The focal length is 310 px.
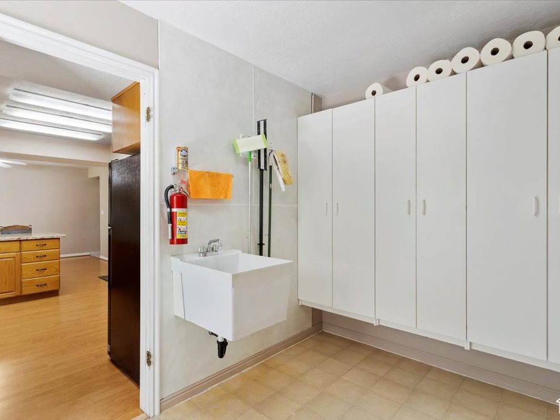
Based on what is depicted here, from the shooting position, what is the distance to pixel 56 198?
25.5 ft

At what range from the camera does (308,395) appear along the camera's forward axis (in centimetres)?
217

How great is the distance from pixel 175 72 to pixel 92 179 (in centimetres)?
797

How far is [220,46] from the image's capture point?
7.59ft

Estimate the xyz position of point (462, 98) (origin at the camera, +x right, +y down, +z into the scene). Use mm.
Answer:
(1239, -758, 2136)

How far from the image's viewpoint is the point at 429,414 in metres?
1.99

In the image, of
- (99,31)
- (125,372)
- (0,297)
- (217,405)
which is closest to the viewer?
(99,31)

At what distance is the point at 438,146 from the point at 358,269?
114 cm

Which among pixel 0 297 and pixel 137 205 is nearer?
pixel 137 205

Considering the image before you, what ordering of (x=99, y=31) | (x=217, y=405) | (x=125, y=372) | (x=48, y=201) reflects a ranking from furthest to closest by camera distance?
(x=48, y=201) > (x=125, y=372) > (x=217, y=405) > (x=99, y=31)

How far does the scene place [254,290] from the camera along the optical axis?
1741mm

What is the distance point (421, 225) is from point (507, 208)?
1.70ft

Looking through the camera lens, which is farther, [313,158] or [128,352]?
[313,158]

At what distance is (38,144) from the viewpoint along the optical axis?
4.86 meters

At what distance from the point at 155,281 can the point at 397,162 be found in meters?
1.97

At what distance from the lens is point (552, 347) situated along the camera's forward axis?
6.00 feet

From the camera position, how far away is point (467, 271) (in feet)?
6.97

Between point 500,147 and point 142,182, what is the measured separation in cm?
230

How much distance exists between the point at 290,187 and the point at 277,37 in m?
1.34

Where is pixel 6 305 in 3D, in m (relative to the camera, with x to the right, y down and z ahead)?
(-3.78, 1.32, 4.08)

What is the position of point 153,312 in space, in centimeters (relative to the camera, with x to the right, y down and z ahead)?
(-82, 66, 194)

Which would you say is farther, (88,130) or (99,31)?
(88,130)

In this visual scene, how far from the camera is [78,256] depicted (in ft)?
26.8
